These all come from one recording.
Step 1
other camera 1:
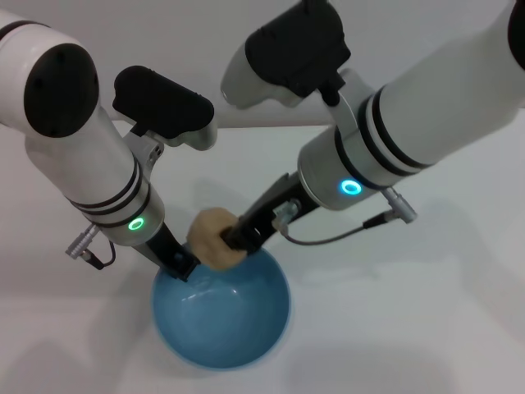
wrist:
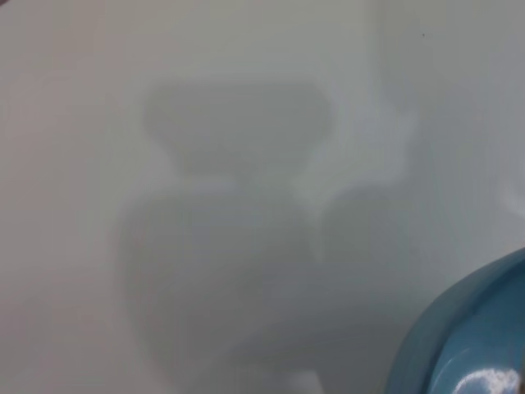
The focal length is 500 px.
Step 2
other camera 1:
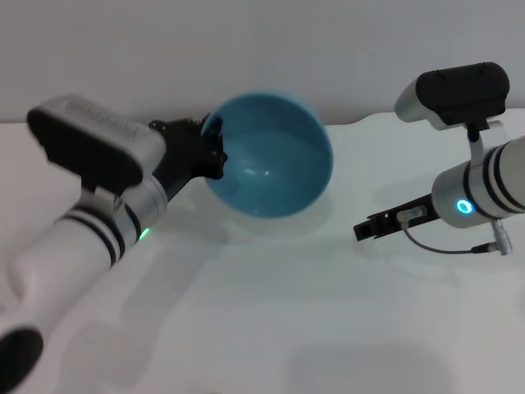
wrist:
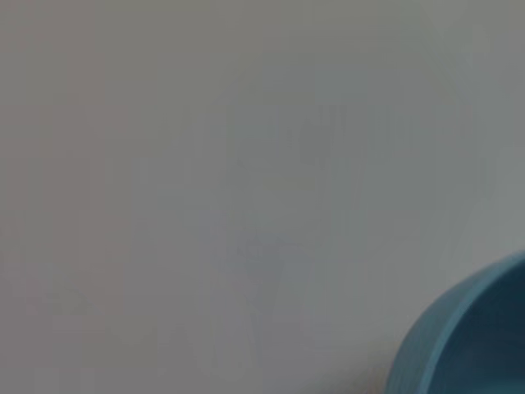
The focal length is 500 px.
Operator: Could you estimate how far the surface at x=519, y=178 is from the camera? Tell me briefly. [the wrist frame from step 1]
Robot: The camera sees the surface at x=519, y=178 at a depth of 26.8 cm.
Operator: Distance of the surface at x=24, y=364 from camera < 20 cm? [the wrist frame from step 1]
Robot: no
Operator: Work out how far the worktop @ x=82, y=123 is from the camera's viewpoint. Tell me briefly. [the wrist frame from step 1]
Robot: From where the picture was taken, the worktop @ x=82, y=123 is about 28.4 cm away.
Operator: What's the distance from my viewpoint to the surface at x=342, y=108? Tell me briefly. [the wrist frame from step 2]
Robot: The camera sees the surface at x=342, y=108 at a depth of 33.6 cm.
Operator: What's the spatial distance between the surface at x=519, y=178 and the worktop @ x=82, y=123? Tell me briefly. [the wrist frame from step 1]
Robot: The segment joining the surface at x=519, y=178 and the worktop @ x=82, y=123 has a length of 24.0 cm.
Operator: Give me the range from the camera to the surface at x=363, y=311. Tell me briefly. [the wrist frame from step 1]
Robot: Looking through the camera, the surface at x=363, y=311 is about 25.5 cm away.
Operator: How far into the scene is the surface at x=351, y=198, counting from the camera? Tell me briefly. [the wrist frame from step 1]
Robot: Measured from the camera, the surface at x=351, y=198 is 26.9 cm away.
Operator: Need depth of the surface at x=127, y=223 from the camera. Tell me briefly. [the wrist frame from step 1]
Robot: The surface at x=127, y=223 appears at a camera distance of 27.0 cm.
